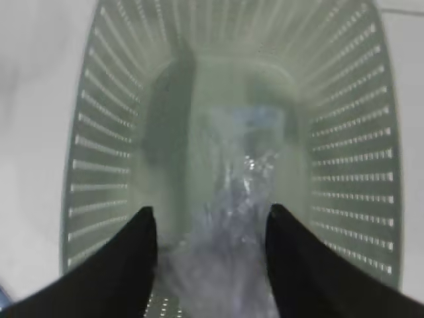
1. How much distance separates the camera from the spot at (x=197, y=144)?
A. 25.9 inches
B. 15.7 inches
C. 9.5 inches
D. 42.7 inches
C
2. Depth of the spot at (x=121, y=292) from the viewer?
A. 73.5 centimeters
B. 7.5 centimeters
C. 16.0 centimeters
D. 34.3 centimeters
B
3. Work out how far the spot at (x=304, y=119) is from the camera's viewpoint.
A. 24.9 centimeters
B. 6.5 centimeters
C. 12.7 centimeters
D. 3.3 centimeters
A
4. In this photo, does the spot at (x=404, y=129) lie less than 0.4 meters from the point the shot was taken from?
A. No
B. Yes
B
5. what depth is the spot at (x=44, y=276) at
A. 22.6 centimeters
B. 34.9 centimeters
A
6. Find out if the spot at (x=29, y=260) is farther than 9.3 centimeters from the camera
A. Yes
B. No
A
